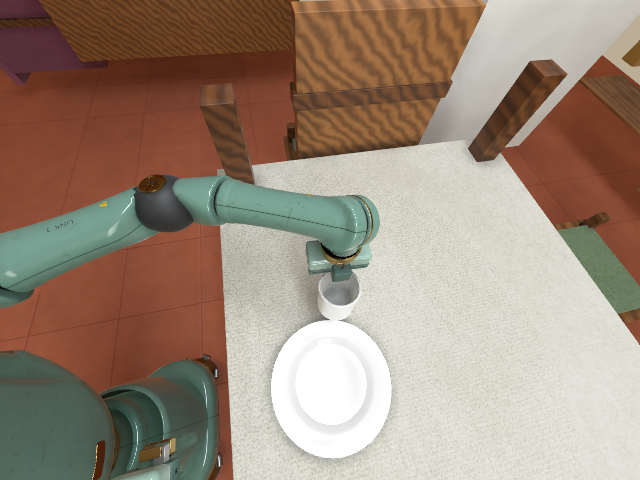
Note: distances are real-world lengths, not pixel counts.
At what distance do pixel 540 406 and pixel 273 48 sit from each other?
7.917ft

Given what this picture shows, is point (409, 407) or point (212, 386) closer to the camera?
point (409, 407)

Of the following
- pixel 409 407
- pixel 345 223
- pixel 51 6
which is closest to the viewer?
pixel 345 223

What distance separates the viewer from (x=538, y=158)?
84.77 inches

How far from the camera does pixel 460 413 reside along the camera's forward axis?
1.874ft

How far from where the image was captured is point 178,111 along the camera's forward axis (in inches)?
85.78

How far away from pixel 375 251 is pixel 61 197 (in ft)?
6.957

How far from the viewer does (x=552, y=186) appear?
201.7 cm

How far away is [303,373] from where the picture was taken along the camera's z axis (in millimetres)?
586

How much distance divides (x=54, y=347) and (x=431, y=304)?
1776 millimetres

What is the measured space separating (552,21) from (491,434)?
1.365 metres

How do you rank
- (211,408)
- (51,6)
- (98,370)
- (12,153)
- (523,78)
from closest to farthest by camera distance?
(523,78), (211,408), (98,370), (51,6), (12,153)

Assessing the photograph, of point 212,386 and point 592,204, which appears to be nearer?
point 212,386

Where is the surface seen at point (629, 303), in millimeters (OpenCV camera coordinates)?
(1224, 251, 1043)

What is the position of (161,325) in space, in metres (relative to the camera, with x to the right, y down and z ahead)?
(-0.838, 0.452, 1.395)

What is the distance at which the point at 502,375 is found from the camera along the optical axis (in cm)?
61.1

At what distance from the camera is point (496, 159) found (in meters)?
0.945

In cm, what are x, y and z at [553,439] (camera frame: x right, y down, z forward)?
(49.4, 42.2, 55.8)

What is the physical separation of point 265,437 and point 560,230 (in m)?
1.435

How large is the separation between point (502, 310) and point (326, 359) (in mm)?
475

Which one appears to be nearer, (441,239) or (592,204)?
(441,239)

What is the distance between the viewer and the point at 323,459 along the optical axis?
0.522 m

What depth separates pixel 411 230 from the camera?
2.572 feet
